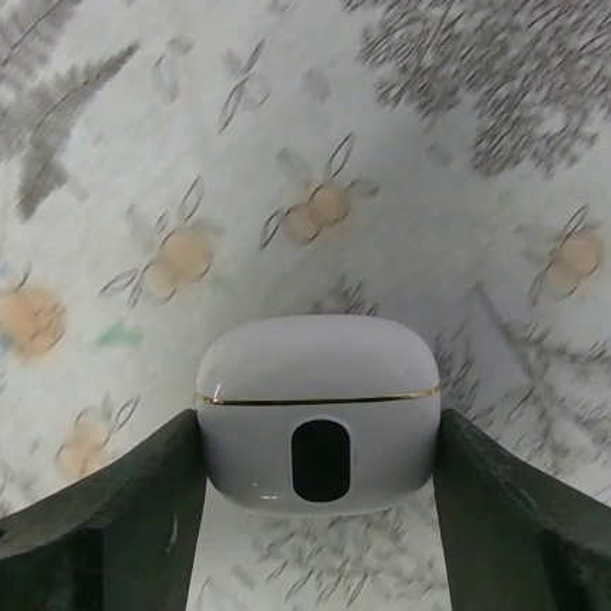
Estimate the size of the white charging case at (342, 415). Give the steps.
Real span ~ 5.1 cm
Edge pixels: (198, 415), (438, 415)
Span in the image = 438 - 198 = 240 px
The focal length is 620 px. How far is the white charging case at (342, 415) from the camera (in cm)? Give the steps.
Depth = focal length * real span / span in the image = 620 * 5.1 / 240 = 13.2 cm
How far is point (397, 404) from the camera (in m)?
0.13
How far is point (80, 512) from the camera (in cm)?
8.4
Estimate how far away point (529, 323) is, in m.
0.15
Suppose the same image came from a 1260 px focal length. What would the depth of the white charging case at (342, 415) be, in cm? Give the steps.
Depth = focal length * real span / span in the image = 1260 * 5.1 / 240 = 26.8 cm
